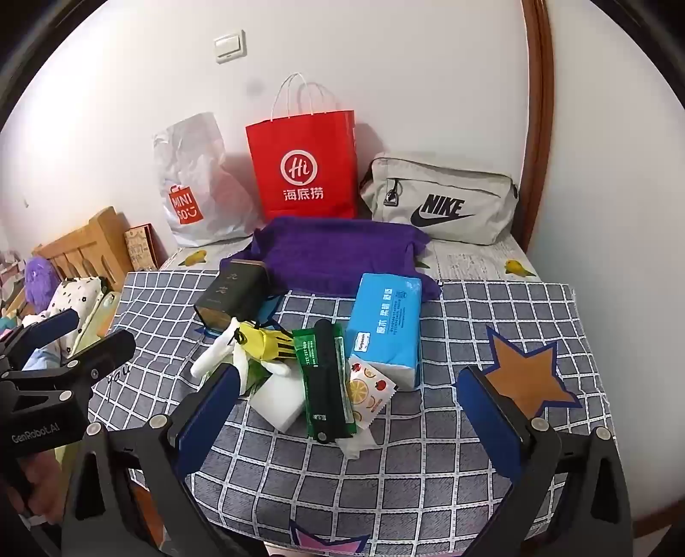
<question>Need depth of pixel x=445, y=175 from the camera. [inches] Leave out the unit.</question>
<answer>20.0</answer>
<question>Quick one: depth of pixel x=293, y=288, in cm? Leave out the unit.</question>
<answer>45.5</answer>
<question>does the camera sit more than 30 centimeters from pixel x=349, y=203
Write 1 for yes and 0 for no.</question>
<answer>1</answer>
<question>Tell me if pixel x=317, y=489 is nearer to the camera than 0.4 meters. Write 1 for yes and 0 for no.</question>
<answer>1</answer>
